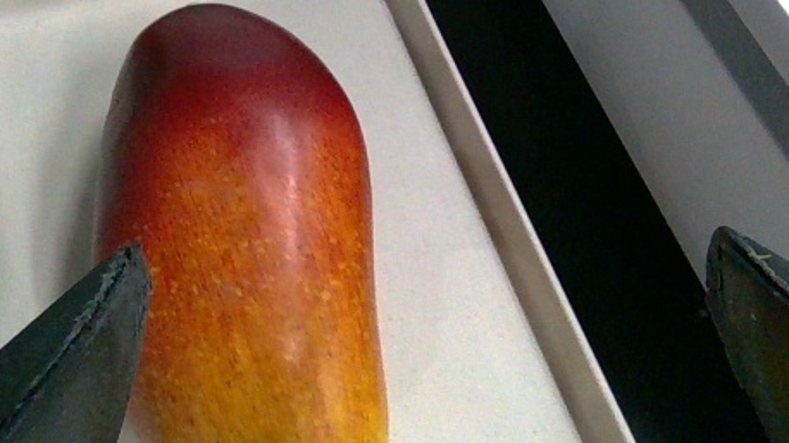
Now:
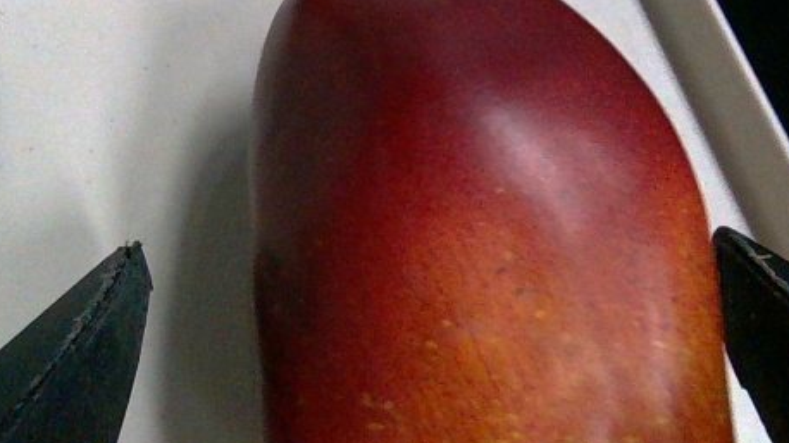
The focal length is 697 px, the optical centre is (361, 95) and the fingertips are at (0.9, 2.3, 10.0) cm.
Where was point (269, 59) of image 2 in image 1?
[120, 77]
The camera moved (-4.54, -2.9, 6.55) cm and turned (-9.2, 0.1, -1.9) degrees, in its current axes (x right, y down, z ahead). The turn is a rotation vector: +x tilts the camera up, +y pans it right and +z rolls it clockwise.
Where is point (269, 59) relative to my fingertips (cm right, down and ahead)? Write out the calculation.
Same point in image 1: (120, 77)
Lens distortion: small
With the camera's turn undone = (120, 77) rotated by (9.2, -0.1, 1.9) degrees = (117, -45)
Parallax in x = 117 − 269 = -152 px
Pixels from centre = 117 − 361 = -244 px
Depth = (focal length × move right − pixels from centre × move ahead) / parallax = (697 × (-4.54) − (-244) × 6.55) / (-152) = (-3164.38 − (-1598.2)) / (-152) = -1566.18 / (-152) = 10.3 cm
Right of the camera = (x − centre x) × depth / focal length = (269 − 361) × 10.3 / 697 = -1.4 cm
Down from the camera = (y − centre y) × depth / focal length = (59 − 95) × 10.3 / 697 = -0.5 cm
Offset = (right, down, depth) − fingertips = (-1.4, -0.5, 10.3) − (0.9, 2.3, 10.0) = (-2.3, -2.8, 0.3) cm
Between the fingers? no
